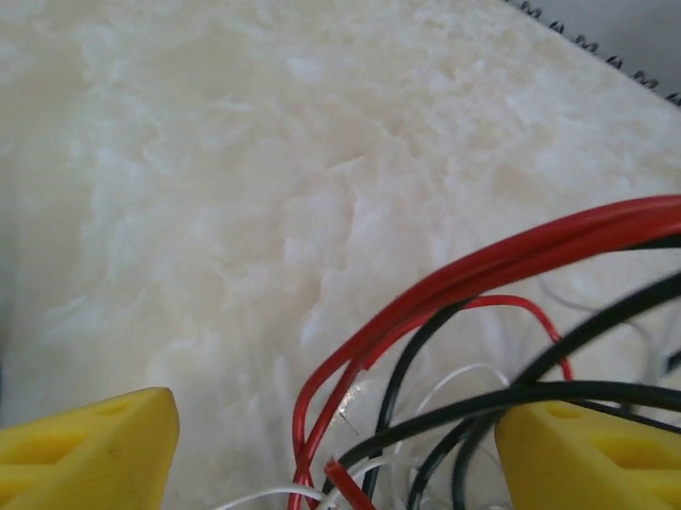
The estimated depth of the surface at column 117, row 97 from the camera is 19.3 centimetres.
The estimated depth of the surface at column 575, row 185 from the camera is 22.7 centimetres.
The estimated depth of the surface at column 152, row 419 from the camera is 8.2 centimetres.
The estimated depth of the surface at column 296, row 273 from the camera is 16.7 centimetres.
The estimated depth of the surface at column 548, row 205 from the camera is 21.5 centimetres.
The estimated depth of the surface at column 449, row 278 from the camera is 6.7 centimetres.
